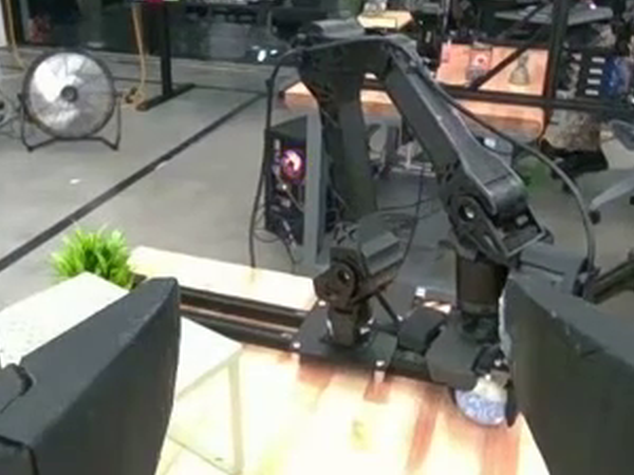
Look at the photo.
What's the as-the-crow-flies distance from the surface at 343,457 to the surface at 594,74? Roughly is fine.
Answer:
About 1.8 m.
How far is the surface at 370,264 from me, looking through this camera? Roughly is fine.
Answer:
About 0.8 m.
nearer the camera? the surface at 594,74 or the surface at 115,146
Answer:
The surface at 594,74.
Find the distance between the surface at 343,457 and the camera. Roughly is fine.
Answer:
About 0.8 m.
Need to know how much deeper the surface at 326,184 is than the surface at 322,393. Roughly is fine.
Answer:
About 1.5 m.
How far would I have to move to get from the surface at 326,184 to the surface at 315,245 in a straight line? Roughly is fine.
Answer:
About 0.2 m.
